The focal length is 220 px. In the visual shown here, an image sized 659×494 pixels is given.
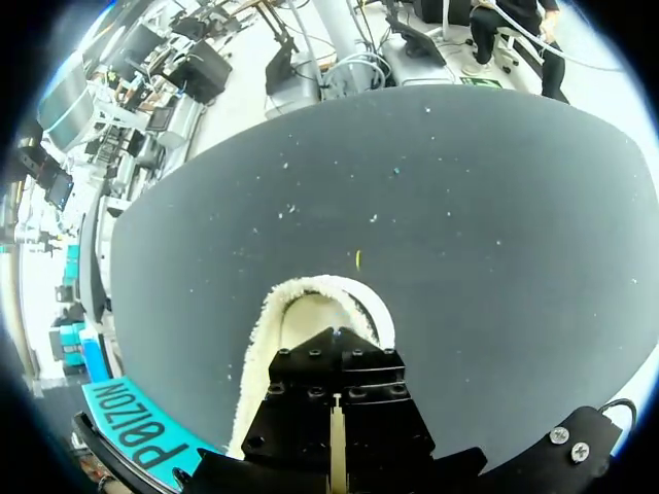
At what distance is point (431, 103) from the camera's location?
0.436ft

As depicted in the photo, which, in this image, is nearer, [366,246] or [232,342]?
[366,246]

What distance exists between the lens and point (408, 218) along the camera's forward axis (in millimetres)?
134

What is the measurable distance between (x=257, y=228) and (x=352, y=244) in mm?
79

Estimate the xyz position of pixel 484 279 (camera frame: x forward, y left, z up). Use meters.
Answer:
(0.117, -0.093, -0.016)

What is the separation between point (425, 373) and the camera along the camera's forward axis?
4.80 inches

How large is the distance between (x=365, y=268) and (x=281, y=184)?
9.2cm

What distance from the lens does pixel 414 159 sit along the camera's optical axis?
13.5cm

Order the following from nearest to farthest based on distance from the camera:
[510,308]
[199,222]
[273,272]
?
[510,308], [273,272], [199,222]

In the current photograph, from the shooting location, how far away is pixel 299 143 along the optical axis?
0.162m

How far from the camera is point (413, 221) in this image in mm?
133

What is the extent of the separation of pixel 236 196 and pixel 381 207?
0.421 feet

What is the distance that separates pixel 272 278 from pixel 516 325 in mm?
181

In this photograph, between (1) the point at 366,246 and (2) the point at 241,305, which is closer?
(1) the point at 366,246

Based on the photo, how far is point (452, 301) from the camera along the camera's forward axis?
12.2 centimetres

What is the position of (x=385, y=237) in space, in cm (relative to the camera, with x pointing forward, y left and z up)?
(13.7, -3.0, 1.1)

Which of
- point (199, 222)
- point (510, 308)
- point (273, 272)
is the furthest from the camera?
point (199, 222)

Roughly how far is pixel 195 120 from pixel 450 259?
2.089 m

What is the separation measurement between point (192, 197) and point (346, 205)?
182 mm

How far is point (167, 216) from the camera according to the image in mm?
213

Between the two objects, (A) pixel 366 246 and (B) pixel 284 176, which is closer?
(A) pixel 366 246

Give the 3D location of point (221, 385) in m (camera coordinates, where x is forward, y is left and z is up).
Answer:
(0.169, 0.120, -0.133)

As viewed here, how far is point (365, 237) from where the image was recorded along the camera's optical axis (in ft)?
0.463
